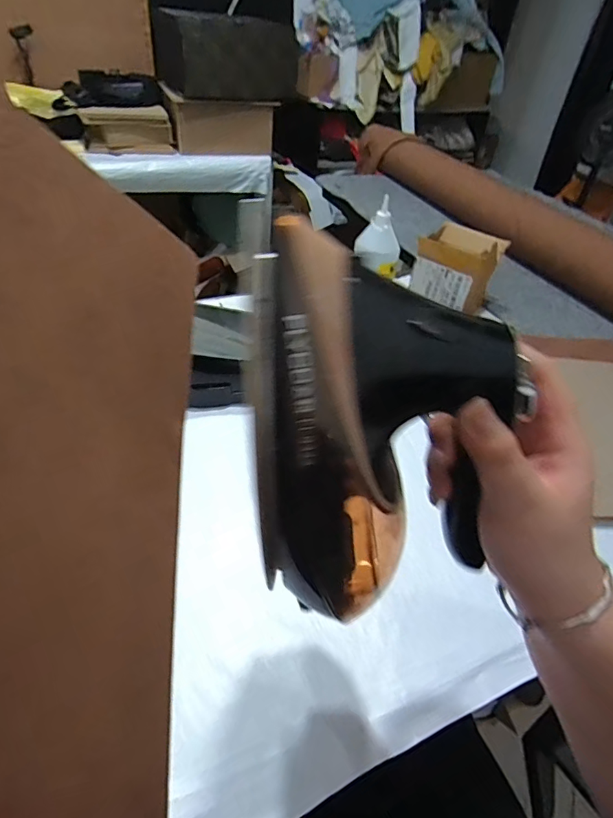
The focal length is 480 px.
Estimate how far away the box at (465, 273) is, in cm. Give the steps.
Opposite edges: (417, 243), (494, 272)
True span ≈ 15.7 cm
Span in pixels = √((494 − 417)² + (272 − 243)²) = 82 px
Depth = focal length × true span ÷ span in pixels = 480 × 15.7 ÷ 82 = 91.9 cm
